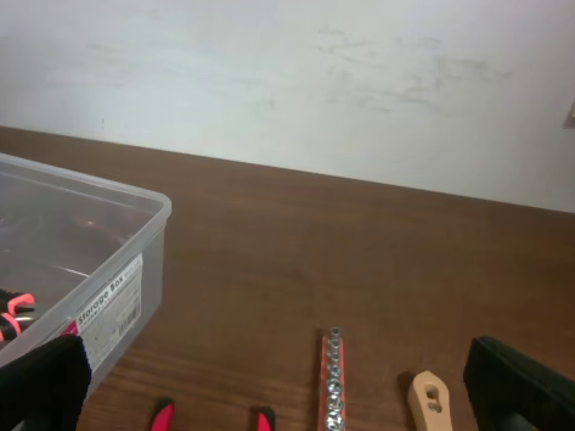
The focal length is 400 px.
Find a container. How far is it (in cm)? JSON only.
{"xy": [69, 225], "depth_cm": 34.1}
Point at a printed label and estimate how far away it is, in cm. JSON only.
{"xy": [107, 317], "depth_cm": 24.5}
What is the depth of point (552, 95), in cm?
53.2
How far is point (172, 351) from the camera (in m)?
0.302
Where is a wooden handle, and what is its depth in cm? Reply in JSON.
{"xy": [429, 393], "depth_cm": 28.2}
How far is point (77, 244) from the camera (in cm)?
34.9
